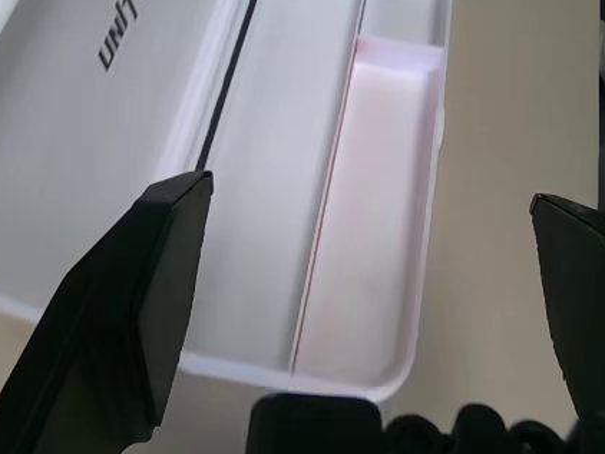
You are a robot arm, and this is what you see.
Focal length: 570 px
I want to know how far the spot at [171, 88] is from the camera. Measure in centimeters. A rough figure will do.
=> 20 centimeters
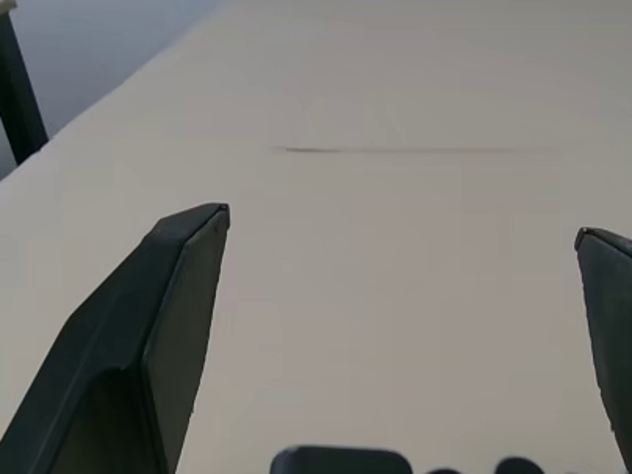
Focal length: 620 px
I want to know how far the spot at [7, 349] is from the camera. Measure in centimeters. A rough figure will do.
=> 28 centimeters
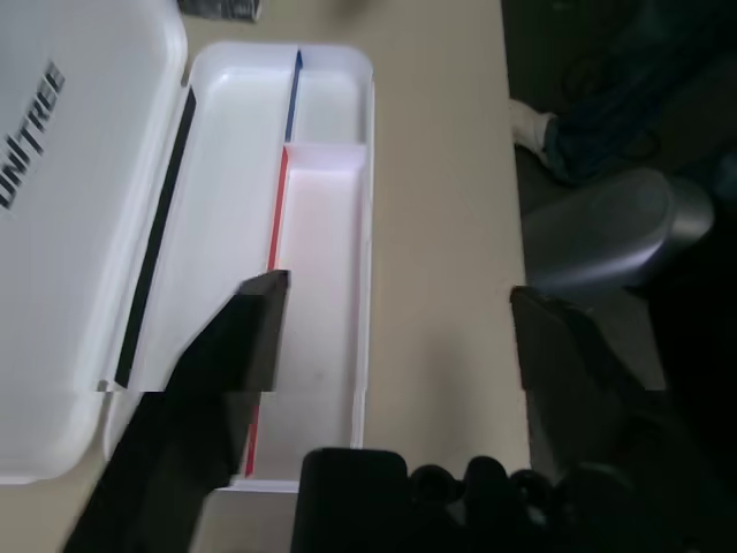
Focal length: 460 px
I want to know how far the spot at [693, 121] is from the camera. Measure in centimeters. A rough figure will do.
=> 118 centimeters
